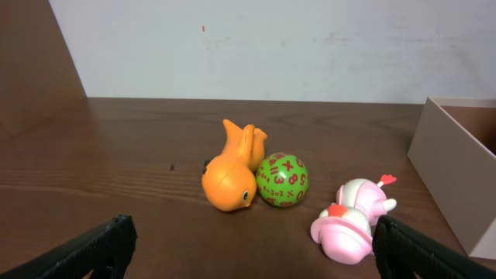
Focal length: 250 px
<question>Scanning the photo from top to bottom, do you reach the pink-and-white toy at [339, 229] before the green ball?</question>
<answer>no</answer>
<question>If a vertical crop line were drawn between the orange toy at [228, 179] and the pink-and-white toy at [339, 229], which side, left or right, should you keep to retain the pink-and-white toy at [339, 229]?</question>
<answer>right</answer>
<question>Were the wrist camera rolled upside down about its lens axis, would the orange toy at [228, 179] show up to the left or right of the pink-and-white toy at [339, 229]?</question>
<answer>right</answer>
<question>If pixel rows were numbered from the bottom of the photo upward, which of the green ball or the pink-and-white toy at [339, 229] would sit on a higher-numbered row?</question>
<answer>the green ball</answer>
